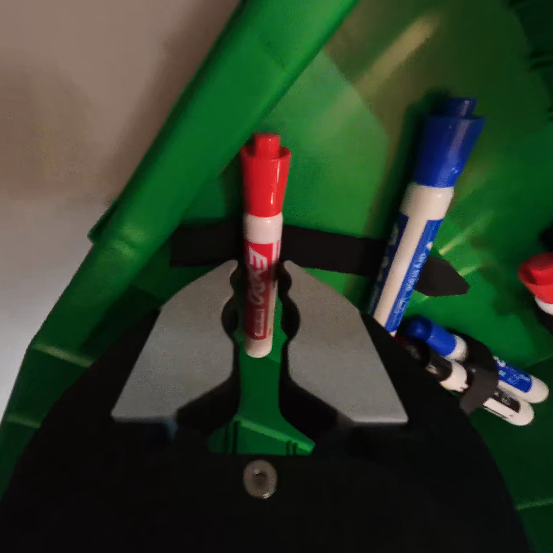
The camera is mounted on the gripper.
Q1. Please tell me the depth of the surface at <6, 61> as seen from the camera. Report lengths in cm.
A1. 9.4

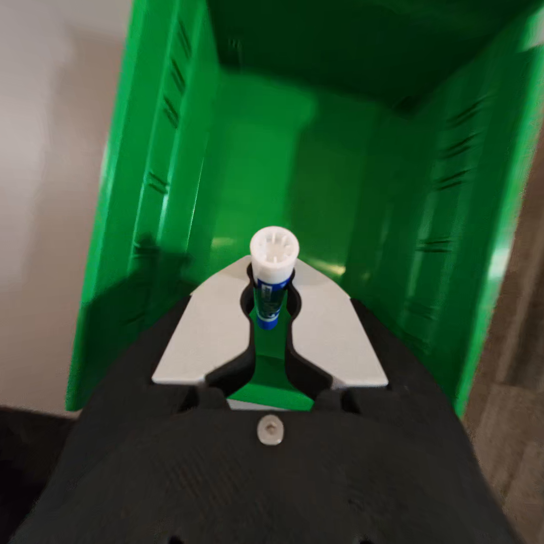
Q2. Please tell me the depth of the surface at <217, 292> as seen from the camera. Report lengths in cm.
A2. 9.8

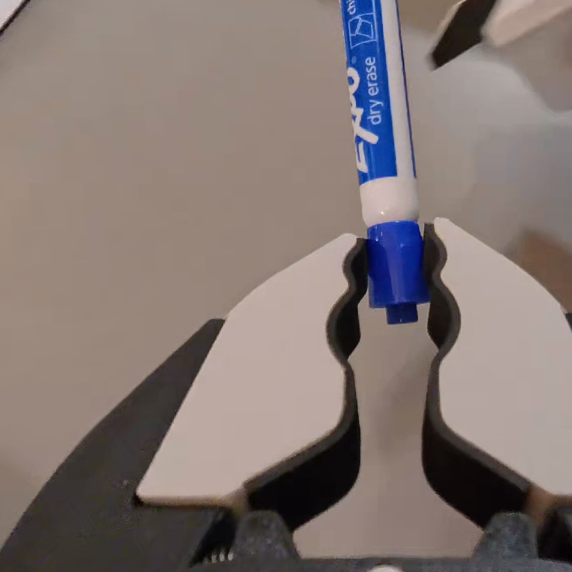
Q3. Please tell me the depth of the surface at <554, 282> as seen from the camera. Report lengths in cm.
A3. 23.9

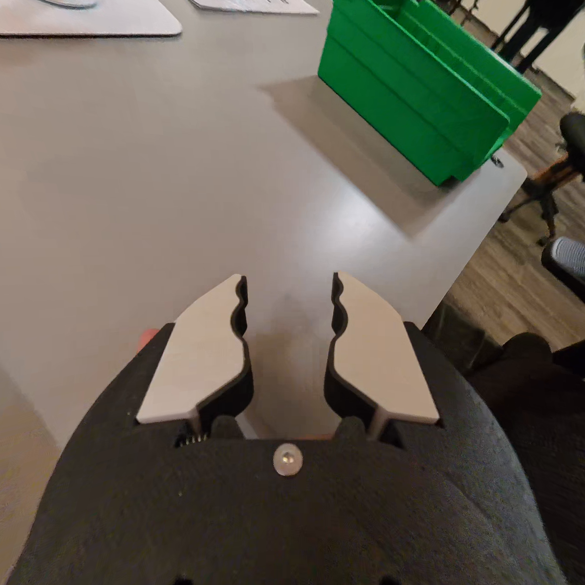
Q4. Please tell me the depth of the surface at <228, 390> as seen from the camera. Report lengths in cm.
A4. 6.8

